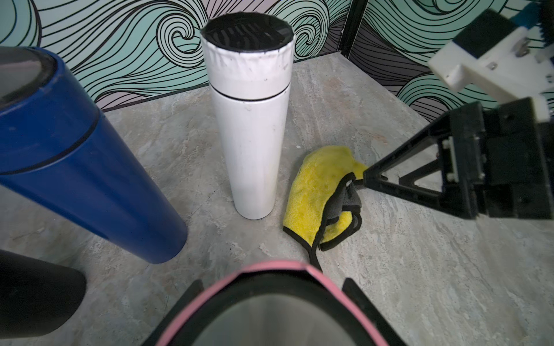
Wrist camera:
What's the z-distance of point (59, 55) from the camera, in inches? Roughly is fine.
That's 13 in.
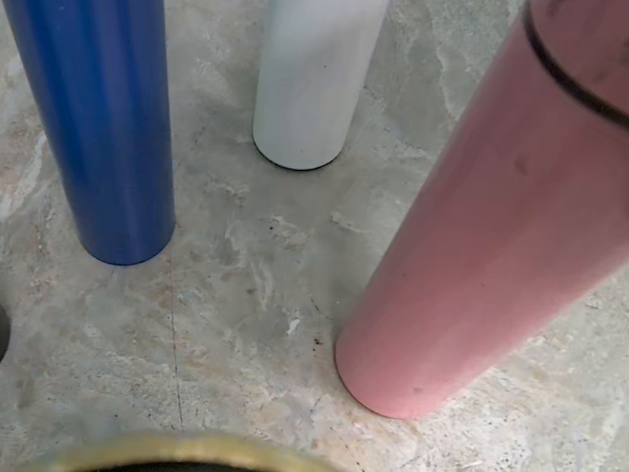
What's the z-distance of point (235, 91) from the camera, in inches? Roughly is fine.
That's 16 in.
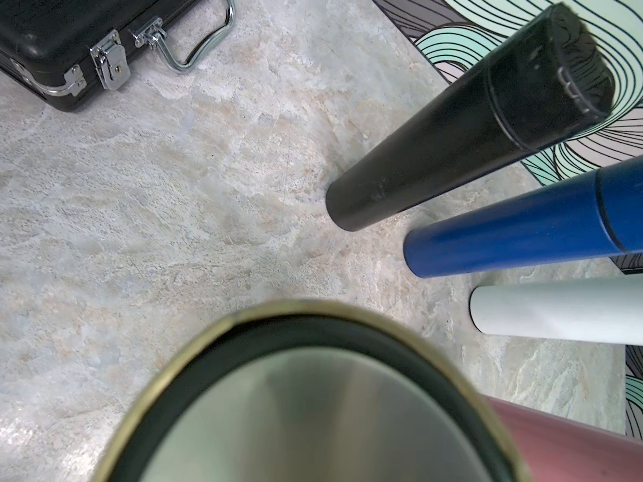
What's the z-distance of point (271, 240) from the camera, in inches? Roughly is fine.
That's 11 in.
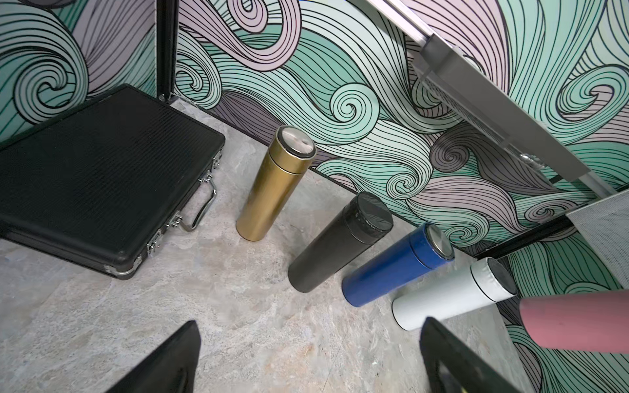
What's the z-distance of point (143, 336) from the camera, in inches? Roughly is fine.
That's 11 in.
